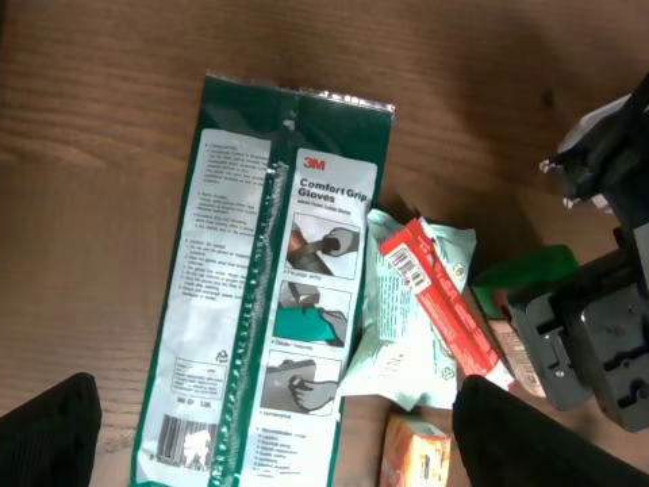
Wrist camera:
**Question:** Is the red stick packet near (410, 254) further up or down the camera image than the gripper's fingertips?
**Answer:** up

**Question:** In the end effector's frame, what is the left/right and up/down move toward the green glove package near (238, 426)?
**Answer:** 0.023 m left, 0.162 m down

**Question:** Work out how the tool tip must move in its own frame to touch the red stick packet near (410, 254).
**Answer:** 0.088 m right, 0.059 m down, 0.182 m forward

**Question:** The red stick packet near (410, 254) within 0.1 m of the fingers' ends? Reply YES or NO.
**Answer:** NO

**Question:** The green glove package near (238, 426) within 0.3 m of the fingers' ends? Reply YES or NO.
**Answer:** YES

